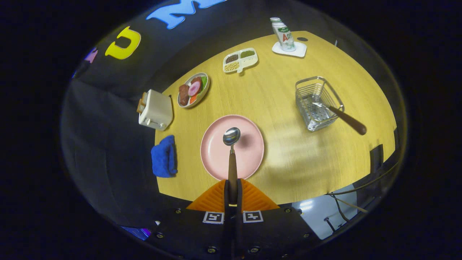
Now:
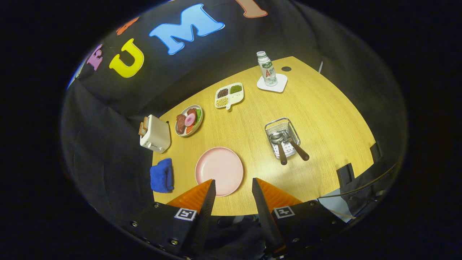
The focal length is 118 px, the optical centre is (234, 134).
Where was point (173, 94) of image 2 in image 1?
[175, 66]
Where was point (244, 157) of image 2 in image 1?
[264, 127]
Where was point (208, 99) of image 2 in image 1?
[214, 65]
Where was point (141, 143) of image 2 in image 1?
[140, 121]
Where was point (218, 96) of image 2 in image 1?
[227, 61]
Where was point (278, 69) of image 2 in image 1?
[294, 38]
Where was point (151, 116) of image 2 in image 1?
[150, 91]
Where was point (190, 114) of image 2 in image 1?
[194, 83]
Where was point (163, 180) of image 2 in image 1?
[165, 162]
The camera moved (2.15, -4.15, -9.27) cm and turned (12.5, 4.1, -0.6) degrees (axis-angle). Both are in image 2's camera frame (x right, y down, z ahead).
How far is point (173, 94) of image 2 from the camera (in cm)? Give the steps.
Match in image 1: (175, 66)
Lens distortion: too large to triangulate
Estimated depth: about 75.2 cm
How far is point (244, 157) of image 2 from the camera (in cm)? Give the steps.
Match in image 1: (264, 127)
Lens distortion: small
Without the rotation = (264, 127) rotated by (-12.5, -4.1, 0.6) degrees = (255, 153)
Parallax in x = 255 - 244 = 11 px
Pixels from centre = 255 - 234 = 21 px
Depth = (focal length * move right - pixels from centre * move ahead) / parallax = (118 * 2.15 - 21 * (-9.27)) / 11 = (253.7 - (-194.67)) / 11 = 448.37 / 11 = 40.8 cm
